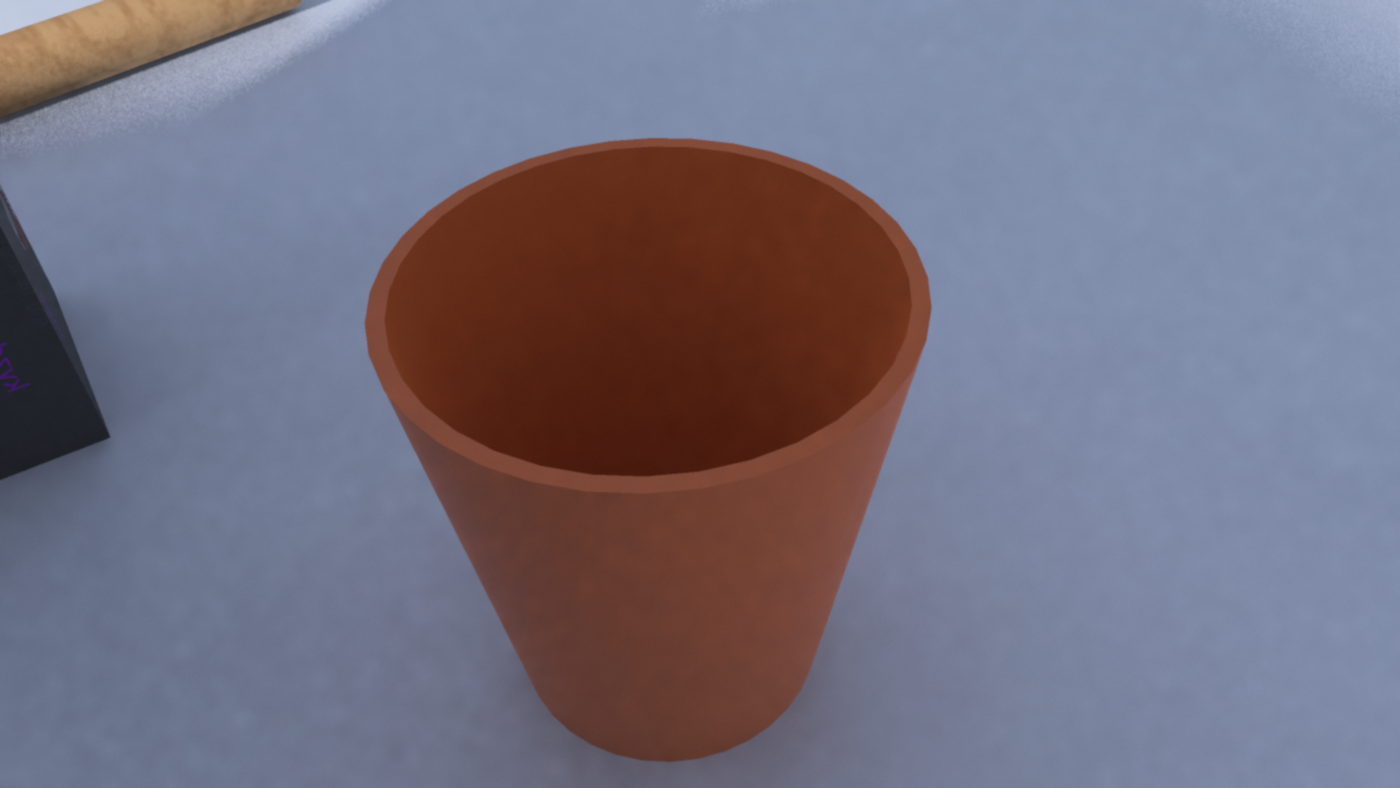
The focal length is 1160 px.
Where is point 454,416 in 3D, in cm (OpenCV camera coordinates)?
(-4.4, 0.4, 20.7)

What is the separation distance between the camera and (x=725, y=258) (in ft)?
0.73

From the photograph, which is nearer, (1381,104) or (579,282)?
(579,282)

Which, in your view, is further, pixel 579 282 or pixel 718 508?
pixel 579 282

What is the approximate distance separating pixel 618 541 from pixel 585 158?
82 mm

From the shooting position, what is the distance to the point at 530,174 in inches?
8.24

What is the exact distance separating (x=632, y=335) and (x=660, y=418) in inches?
0.86

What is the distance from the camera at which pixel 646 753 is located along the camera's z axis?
0.22 meters

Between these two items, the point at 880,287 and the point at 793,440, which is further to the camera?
the point at 793,440

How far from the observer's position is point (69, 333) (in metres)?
0.32

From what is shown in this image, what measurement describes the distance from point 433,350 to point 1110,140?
0.27 m

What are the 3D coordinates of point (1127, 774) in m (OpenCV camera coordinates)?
(0.081, 0.072, 0.221)

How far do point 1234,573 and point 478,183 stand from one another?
0.18 metres

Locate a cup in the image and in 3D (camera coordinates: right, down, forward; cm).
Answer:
(646, 374), at (-1.1, -0.4, 24.2)

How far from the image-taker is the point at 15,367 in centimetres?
26.7

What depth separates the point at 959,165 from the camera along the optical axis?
376mm

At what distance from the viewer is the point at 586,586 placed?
6.81 inches

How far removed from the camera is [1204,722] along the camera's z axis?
9.00 inches
